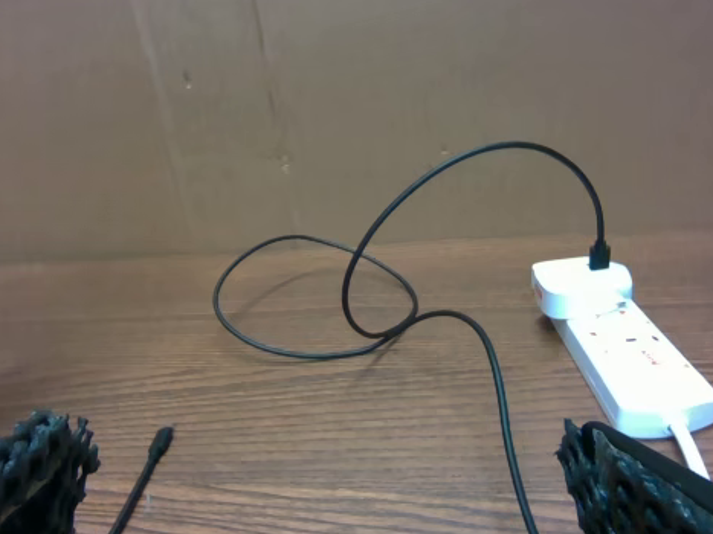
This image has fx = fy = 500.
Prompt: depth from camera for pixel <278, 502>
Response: Approximately 29.9 cm.

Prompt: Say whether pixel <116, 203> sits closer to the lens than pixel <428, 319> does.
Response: No.

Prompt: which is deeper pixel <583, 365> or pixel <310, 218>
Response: Pixel <310, 218>.

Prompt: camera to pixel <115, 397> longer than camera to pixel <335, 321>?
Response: No.

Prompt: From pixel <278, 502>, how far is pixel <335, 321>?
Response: Approximately 20.2 cm.

